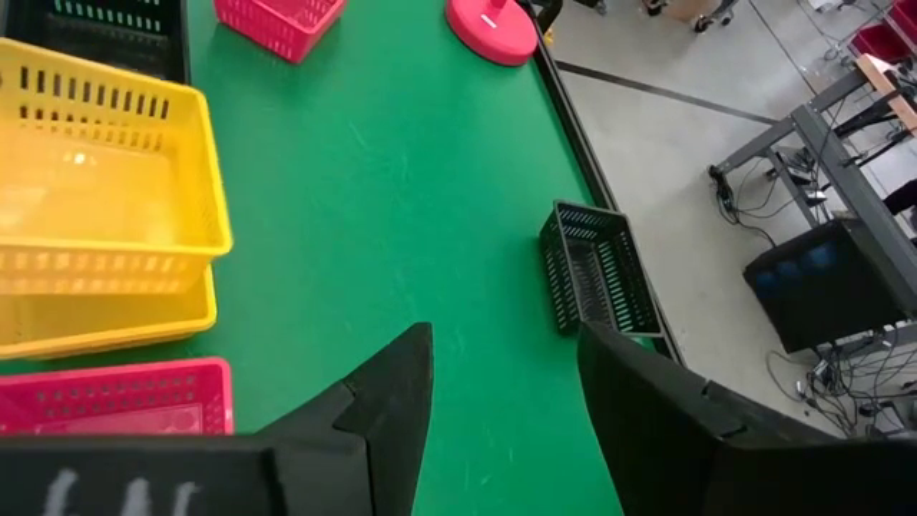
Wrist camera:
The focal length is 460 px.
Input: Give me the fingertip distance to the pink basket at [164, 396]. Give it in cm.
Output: 27.8
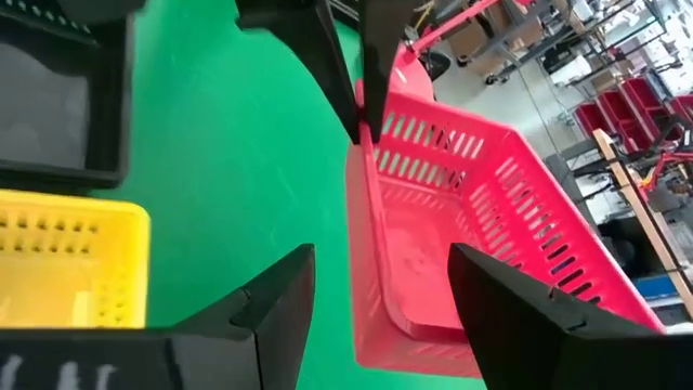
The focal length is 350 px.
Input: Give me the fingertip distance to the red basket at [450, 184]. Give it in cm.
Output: 16.8
